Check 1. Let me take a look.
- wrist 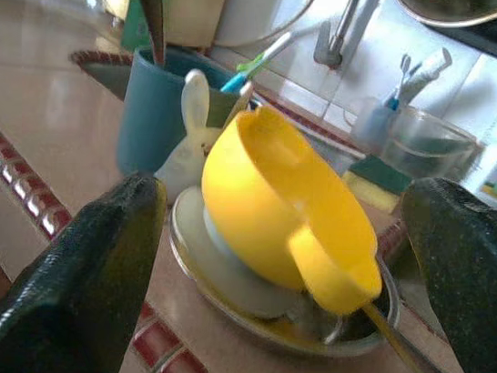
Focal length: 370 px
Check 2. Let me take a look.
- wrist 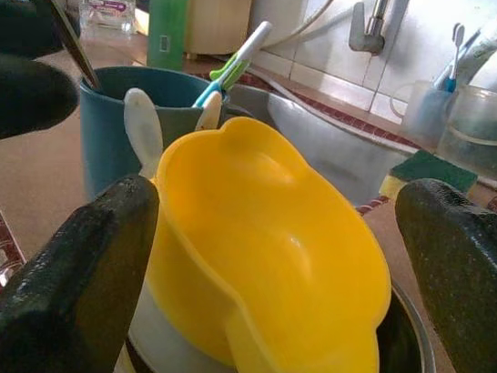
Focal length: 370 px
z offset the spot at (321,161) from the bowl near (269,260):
17.5 in
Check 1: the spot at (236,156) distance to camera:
7.2 in
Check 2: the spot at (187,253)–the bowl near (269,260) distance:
3.0 in
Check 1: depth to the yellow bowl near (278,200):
6.5 in
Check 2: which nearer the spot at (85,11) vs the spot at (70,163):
The spot at (70,163)
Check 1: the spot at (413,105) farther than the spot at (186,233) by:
16.4 in
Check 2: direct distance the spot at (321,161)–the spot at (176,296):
20.9 in
